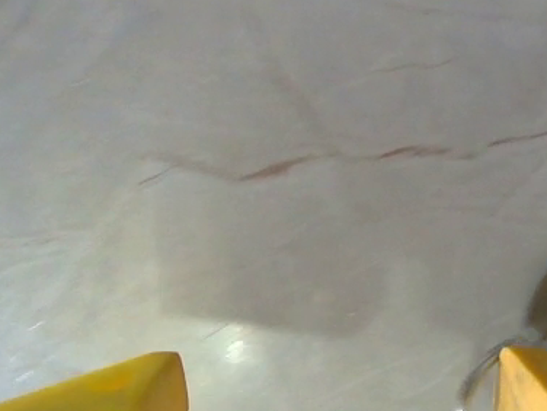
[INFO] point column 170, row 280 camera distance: 0.110 meters
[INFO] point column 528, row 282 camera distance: 0.095 meters
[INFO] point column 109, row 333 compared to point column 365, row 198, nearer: Point column 365, row 198
